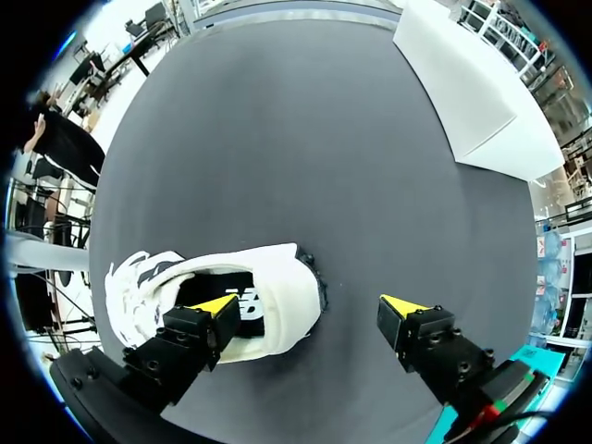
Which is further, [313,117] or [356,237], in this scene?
[313,117]

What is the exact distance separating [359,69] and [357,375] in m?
0.456

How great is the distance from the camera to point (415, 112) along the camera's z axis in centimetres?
23.3

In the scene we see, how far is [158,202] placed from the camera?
20.7 centimetres

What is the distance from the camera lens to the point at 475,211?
0.686ft

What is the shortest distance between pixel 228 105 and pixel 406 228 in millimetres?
297

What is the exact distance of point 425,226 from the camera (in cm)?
20.5

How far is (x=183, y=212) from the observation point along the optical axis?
205mm

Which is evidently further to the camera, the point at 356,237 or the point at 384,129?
the point at 384,129

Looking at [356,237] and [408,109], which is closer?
[356,237]

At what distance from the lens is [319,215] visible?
205mm

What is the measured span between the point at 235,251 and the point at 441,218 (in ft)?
0.824

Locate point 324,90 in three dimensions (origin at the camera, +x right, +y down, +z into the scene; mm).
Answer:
(21, -204, 235)

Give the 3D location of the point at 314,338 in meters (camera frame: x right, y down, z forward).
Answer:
(0.006, 0.119, 0.185)

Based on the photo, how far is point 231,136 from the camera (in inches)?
8.70

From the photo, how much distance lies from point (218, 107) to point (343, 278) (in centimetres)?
29.5

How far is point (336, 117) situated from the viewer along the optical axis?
0.743 ft

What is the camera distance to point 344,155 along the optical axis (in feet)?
0.712

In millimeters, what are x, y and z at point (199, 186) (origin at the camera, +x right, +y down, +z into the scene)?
(-137, -51, 210)

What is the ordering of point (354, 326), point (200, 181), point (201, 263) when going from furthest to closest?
point (200, 181)
point (354, 326)
point (201, 263)

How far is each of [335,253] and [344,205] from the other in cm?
5.3

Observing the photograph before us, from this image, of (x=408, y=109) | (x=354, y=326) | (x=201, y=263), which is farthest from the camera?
(x=408, y=109)

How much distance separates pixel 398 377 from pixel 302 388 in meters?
0.123
